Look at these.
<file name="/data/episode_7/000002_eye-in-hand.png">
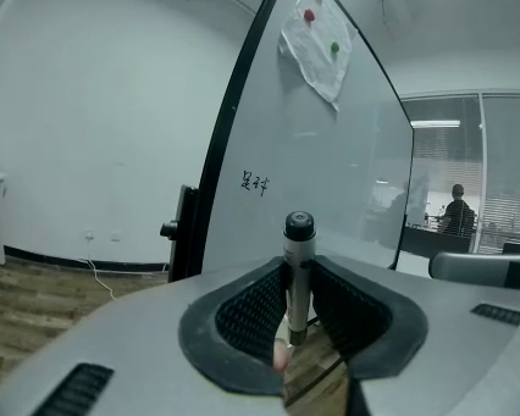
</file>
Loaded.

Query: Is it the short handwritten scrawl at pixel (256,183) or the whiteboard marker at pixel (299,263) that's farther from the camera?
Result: My answer is the short handwritten scrawl.
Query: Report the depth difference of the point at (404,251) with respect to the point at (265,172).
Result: The point at (404,251) sits 117.9 cm further back.
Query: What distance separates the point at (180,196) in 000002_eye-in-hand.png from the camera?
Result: Somewhere near 22.6 cm.
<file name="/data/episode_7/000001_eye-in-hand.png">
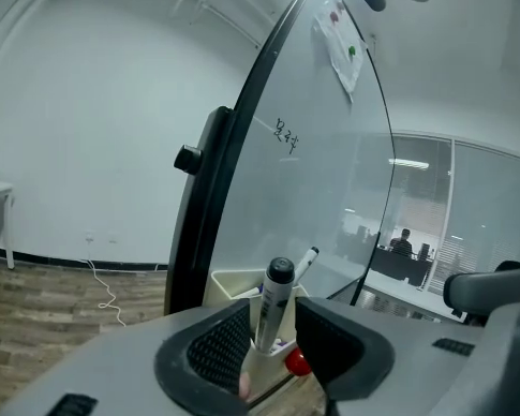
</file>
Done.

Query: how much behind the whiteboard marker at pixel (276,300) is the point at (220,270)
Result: Estimated 8.4 cm.
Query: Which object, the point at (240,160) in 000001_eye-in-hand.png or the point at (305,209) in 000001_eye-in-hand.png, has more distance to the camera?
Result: The point at (305,209) in 000001_eye-in-hand.png, I'd say.
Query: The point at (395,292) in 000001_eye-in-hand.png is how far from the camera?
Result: 100.6 cm or so.
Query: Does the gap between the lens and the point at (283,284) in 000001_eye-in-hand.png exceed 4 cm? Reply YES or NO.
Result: YES.
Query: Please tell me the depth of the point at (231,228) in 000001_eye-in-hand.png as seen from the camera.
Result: I'd estimate 17.7 cm.
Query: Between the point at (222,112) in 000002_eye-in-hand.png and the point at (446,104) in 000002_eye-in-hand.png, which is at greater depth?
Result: The point at (446,104) in 000002_eye-in-hand.png sits farther back.
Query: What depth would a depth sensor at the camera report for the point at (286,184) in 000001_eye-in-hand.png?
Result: 22.4 cm, roughly.
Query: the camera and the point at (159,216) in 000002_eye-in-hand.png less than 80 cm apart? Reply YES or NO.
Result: NO.
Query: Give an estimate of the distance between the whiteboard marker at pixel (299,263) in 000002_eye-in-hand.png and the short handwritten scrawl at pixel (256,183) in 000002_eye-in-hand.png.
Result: Estimated: 18.9 cm.
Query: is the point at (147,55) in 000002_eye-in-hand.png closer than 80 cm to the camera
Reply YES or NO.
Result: NO.
